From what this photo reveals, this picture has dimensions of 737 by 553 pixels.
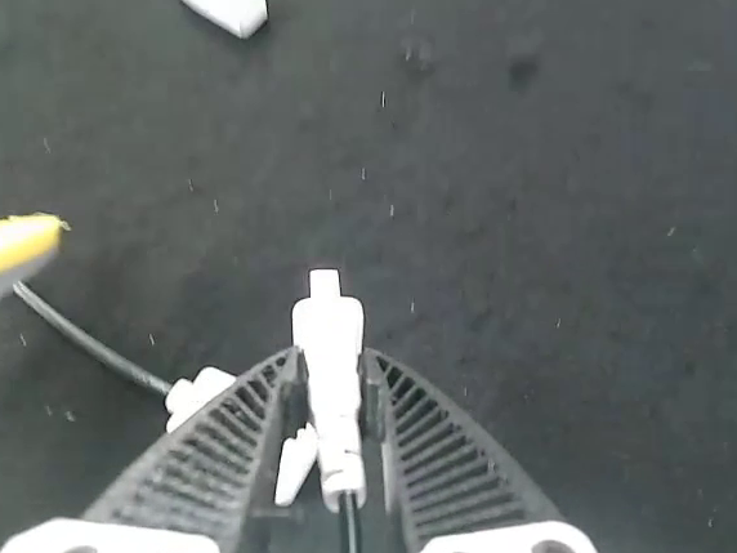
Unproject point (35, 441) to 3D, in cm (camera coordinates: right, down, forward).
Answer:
(-12.3, 6.1, 21.7)

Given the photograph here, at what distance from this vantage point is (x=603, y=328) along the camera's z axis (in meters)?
0.232

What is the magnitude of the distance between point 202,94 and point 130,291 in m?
0.097

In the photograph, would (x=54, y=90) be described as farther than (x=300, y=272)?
Yes

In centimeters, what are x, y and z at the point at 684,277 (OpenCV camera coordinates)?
(12.8, 0.0, 23.9)

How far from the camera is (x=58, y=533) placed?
0.243 ft

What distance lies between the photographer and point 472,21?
0.282 meters

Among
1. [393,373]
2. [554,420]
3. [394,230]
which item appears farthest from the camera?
[394,230]

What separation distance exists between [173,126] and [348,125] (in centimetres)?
7.8

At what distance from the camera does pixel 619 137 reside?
0.261 metres

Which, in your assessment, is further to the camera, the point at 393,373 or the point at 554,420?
the point at 554,420

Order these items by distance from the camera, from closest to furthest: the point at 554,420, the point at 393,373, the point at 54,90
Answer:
1. the point at 393,373
2. the point at 554,420
3. the point at 54,90

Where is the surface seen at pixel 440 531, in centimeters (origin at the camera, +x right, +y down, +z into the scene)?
(1.0, 3.5, 8.0)

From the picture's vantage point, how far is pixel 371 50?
0.276 m

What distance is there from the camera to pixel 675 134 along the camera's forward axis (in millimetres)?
261

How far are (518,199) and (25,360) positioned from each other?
20.9 centimetres

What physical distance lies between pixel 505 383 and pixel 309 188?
114 mm

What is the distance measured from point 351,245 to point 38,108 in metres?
0.156

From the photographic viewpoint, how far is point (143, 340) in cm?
23.0

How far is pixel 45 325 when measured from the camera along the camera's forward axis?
0.232 metres

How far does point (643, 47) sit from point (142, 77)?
235 millimetres

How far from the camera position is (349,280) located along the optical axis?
238mm
